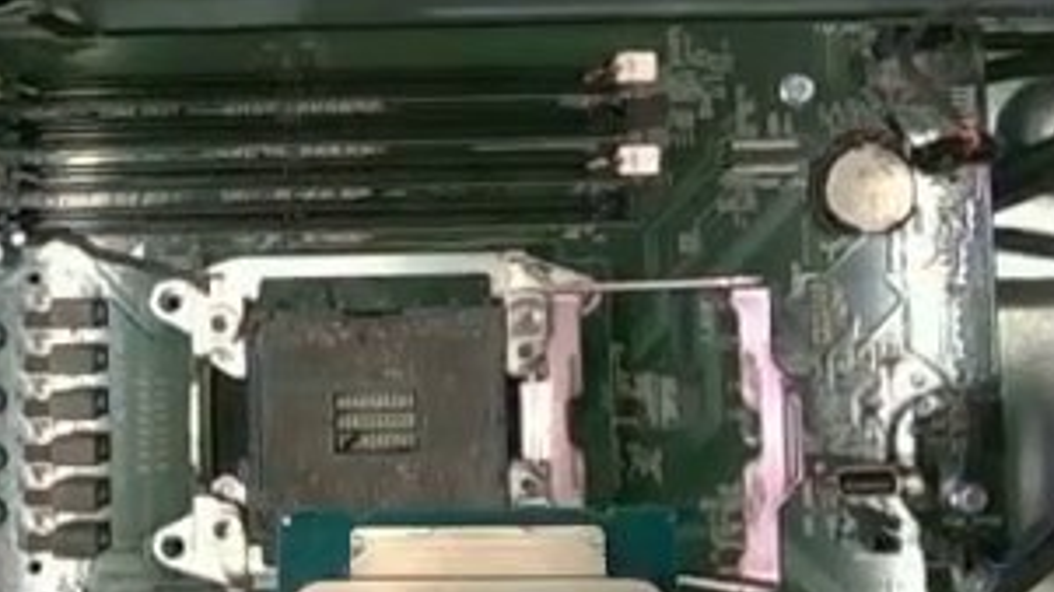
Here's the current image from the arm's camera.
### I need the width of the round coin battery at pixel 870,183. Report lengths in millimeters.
23 millimeters

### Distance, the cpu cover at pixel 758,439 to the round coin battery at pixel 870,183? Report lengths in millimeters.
63 millimeters

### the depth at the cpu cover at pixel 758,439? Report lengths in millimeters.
317 millimeters

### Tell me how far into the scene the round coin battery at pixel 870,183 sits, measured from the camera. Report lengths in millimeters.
315 millimeters

